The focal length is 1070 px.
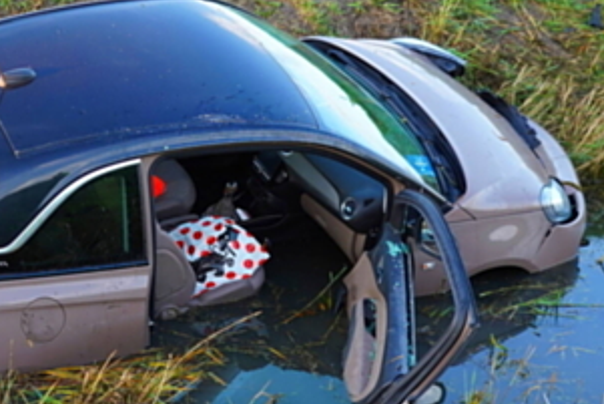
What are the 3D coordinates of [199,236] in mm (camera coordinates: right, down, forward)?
(-517, 172, 5410)

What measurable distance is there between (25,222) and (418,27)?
4.60 m

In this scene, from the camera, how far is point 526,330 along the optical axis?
18.9ft

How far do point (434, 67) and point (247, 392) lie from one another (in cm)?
261

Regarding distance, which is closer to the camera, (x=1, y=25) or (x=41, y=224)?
(x=41, y=224)

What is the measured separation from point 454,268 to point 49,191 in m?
1.70

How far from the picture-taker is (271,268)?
589 centimetres

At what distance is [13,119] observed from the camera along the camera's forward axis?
4530 mm

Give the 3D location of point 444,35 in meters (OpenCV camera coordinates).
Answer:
(1.06, -1.25, 8.21)

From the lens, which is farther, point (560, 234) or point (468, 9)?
point (468, 9)

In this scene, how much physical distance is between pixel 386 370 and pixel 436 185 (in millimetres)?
1075

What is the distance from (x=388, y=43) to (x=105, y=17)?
91.1 inches

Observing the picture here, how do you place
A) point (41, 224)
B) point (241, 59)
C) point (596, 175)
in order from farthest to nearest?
1. point (596, 175)
2. point (241, 59)
3. point (41, 224)

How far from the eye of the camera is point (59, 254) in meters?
4.55

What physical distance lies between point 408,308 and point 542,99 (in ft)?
11.1

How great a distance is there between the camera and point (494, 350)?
220 inches

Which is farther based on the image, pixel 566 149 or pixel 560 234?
pixel 566 149

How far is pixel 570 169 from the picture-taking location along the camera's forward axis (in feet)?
20.7

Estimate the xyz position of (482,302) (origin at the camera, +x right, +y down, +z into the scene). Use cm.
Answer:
(94, 53, 588)

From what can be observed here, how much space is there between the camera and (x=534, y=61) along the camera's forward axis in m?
8.21

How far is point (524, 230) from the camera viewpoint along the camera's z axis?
5.74m

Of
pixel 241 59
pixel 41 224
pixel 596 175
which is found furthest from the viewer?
pixel 596 175

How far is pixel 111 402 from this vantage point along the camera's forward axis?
4701mm
